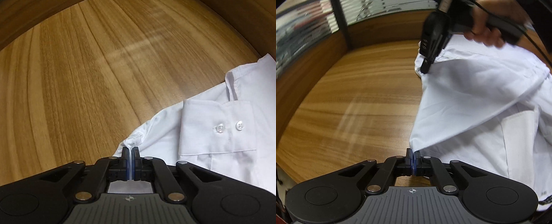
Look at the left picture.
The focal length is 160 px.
Q1. So which is further, the collar at column 247, row 74 or pixel column 11, row 114?
A1. I'd go with pixel column 11, row 114.

Q2. Figure out whether pixel column 242, row 205 or the cuff at column 217, row 127 is nearer the camera.
A2. That's pixel column 242, row 205.

Q3. Camera-to-pixel column 7, row 124 range (cm)?
A3. Maybe 22.2 centimeters.

Q4. How far does the camera sit from pixel column 168, row 143 (cm)?
A4. Roughly 17.8 centimeters.

Q5. Where along the depth axis is pixel column 67, row 39, counting from the camera (cm)?
A5. Around 28.7 centimeters.

